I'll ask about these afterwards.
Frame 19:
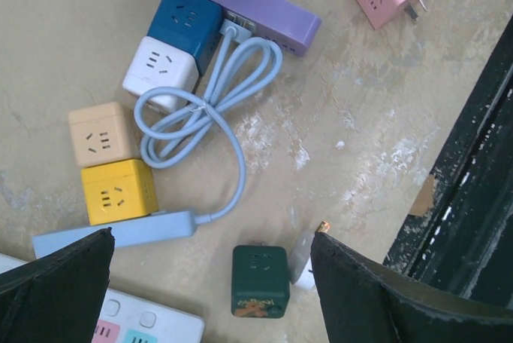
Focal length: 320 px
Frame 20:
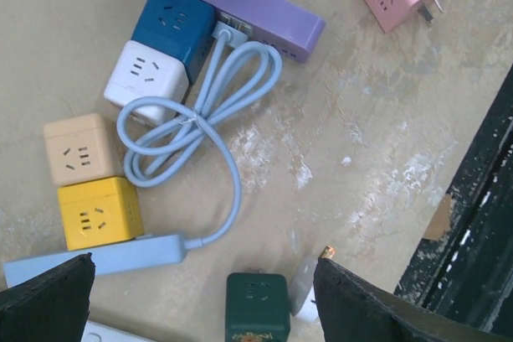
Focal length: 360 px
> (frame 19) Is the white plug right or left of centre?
Left.
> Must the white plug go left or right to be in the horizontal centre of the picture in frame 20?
Right.
